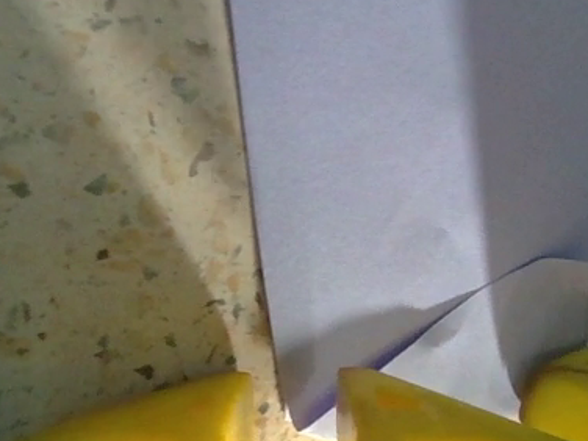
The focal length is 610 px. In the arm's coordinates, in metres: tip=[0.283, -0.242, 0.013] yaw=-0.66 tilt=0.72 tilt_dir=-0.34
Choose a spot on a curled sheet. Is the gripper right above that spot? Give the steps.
Curled sheet: pixel (476, 357)
Where the gripper would land: (276, 388)
Offset right in the picture ≈ 0.052 m
Offset up in the picture ≈ -0.014 m, ignoring height (the point only appears above the landing spot because of the viewpoint)
Picture right, in the arm's axes = (cos(yaw), sin(yaw)) = (cos(-0.66), sin(-0.66)) = (0.790, -0.613)
Picture up, in the arm's axes = (-sin(yaw), cos(yaw)) = (0.613, 0.790)
Move = offset right * picture right + offset up * picture up = 0.052 * (0.790, -0.613) + (-0.014) * (0.613, 0.790) = (0.032, -0.043) m
Target = tip + move = (0.283, -0.242) + (0.032, -0.043) = (0.315, -0.285) m
Distance to move = sqrt(0.032^2 + (-0.043)^2) = 0.054 m
Lined up (within 0.02 m)? 0.054 >= 0.02, so no
